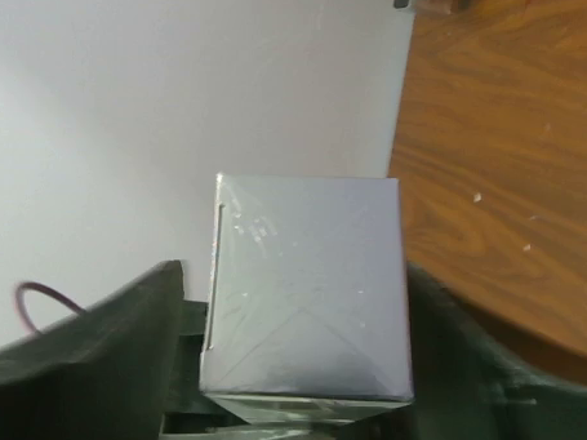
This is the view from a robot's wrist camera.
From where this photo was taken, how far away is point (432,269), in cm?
The camera is 58.9 centimetres from point (432,269).

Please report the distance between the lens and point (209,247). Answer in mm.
Somewhere near 725 millimetres.

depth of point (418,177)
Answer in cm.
63.2 centimetres, roughly.

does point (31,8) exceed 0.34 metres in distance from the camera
Yes

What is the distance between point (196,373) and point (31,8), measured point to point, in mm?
They're about 515 millimetres apart.

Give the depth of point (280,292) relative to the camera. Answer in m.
0.099 metres or so.

